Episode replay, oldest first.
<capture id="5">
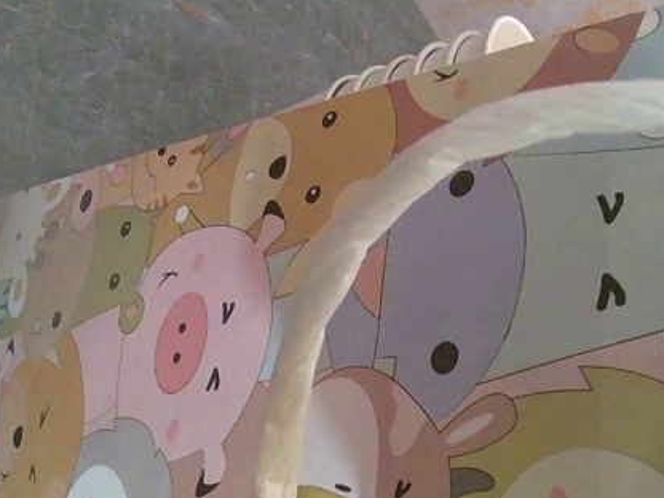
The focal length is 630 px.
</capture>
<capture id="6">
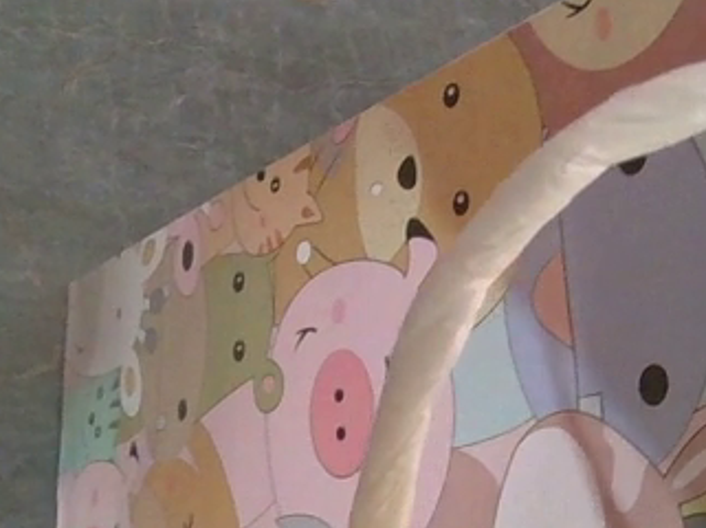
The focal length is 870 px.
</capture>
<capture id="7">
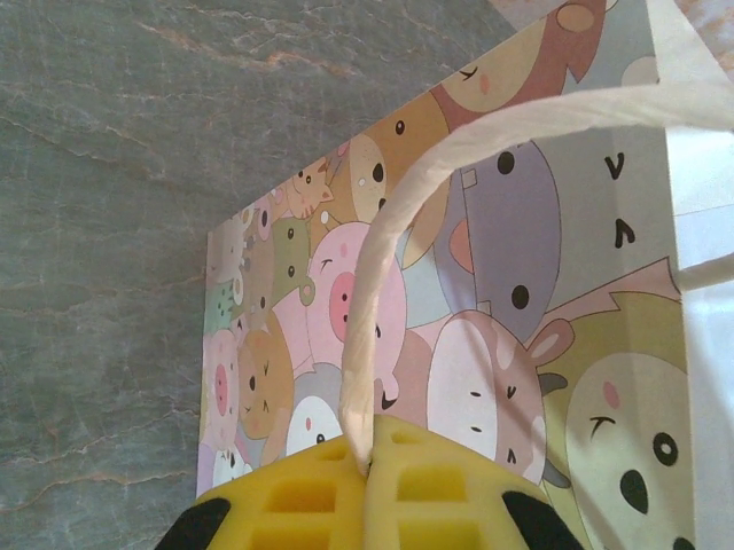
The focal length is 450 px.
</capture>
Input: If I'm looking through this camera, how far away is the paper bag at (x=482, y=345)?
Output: It's about 11.6 cm away.
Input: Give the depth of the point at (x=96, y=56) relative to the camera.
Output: Estimated at 27.6 cm.
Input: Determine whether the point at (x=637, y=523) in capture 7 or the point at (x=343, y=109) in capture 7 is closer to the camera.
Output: The point at (x=637, y=523) in capture 7 is in front.
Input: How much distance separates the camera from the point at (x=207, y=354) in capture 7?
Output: 28.6 cm, roughly.
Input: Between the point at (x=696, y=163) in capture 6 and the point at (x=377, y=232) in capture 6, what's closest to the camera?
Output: The point at (x=696, y=163) in capture 6 is closer to the camera.
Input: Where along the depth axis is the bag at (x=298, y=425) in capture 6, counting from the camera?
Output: I'd say 17.6 cm.
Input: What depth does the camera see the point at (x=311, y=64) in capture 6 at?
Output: Roughly 42.2 cm from the viewpoint.
